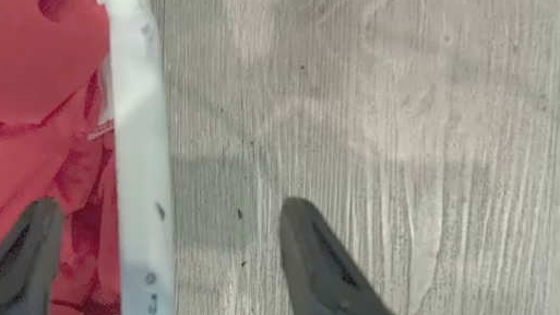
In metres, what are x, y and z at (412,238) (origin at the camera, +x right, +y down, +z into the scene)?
(0.065, 0.041, 0.296)

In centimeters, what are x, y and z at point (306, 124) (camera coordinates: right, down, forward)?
(1.2, -1.7, 28.7)

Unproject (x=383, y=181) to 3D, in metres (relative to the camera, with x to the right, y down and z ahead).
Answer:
(0.051, 0.012, 0.293)

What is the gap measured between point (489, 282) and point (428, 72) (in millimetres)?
110

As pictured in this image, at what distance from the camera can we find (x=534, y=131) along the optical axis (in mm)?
298

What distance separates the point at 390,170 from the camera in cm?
29.3

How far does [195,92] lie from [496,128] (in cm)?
15.2

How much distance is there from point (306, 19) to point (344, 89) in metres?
0.041

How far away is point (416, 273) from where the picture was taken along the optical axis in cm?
29.7

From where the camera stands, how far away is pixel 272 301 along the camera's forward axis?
0.958ft

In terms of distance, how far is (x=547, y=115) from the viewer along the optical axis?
29.9cm

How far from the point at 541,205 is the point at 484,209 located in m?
0.029

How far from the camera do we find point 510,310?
11.91 inches

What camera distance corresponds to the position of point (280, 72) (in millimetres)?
284

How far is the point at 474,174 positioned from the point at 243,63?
0.129 m

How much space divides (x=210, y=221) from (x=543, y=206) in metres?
0.167

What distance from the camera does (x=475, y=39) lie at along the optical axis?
0.292m

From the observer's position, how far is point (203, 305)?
0.948 feet
